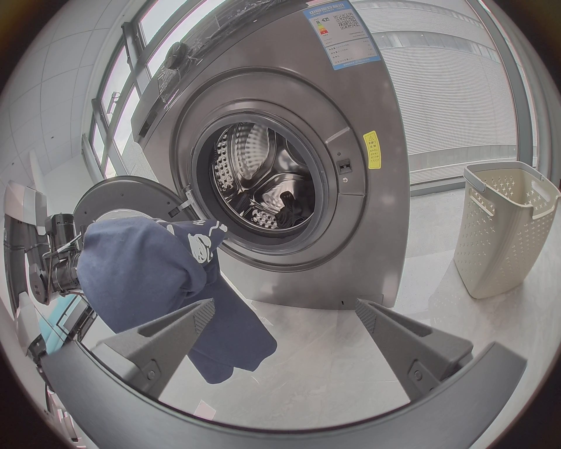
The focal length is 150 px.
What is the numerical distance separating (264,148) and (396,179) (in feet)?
1.495

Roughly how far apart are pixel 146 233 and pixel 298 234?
11.71 inches

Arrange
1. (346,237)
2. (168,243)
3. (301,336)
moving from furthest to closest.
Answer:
(301,336), (346,237), (168,243)

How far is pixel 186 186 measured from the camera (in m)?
0.363

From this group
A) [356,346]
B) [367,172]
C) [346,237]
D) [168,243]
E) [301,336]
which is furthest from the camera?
[301,336]

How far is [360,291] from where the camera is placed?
363mm

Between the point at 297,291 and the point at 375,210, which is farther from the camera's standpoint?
the point at 297,291

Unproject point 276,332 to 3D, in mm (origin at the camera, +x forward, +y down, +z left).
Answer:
(481, 393, 18)

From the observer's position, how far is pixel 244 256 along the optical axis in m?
0.451

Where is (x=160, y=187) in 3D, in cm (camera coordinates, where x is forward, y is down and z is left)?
(32.3, -9.5, 31.4)

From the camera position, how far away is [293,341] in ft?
1.405

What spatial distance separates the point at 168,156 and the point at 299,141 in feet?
1.081

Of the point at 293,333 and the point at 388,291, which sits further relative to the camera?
the point at 293,333

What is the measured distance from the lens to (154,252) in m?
0.123

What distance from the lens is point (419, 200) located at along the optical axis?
725 mm

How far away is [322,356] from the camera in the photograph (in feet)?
1.159

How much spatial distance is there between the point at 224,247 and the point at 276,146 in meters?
0.382

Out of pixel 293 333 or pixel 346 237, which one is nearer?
pixel 346 237

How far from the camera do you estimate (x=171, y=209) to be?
336 mm

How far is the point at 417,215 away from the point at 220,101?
0.958m

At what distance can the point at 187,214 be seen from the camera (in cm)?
36.3

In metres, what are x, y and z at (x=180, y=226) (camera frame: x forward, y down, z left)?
(0.173, 0.003, 0.131)

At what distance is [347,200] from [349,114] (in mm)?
137
